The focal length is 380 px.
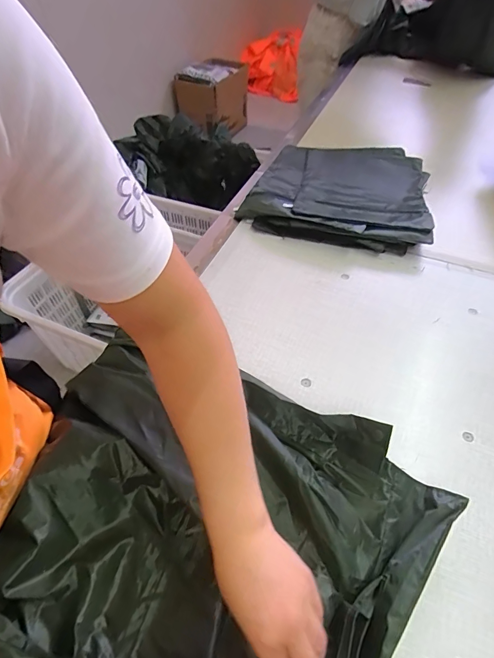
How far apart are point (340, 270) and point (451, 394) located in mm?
280

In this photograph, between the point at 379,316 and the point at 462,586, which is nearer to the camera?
the point at 462,586

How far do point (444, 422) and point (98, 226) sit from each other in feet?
1.550

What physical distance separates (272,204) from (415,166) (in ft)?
1.263

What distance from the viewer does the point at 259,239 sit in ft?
2.422

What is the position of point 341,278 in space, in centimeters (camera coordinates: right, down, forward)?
(16.6, -8.7, 66.4)

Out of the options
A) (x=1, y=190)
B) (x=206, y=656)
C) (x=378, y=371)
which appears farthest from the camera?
(x=378, y=371)

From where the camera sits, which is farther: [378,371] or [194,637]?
[378,371]

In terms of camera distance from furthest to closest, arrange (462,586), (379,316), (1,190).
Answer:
(379,316) → (462,586) → (1,190)

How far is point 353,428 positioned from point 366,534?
0.117m

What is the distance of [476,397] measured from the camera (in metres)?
0.509

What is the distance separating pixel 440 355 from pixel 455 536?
0.257 m

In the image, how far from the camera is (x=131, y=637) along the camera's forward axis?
0.344 m

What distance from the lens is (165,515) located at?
1.333 ft

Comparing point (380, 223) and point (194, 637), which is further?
point (380, 223)

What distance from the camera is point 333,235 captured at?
0.716 m

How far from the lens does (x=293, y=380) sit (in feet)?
1.759

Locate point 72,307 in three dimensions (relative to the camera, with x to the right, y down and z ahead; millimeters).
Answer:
(-646, -78, 1444)

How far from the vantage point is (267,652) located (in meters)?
0.273

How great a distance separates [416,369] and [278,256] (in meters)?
0.312

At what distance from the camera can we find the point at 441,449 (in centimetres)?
46.6

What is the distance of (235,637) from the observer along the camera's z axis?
0.339 metres

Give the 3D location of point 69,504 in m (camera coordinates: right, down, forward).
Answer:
(-0.182, 0.181, 0.391)
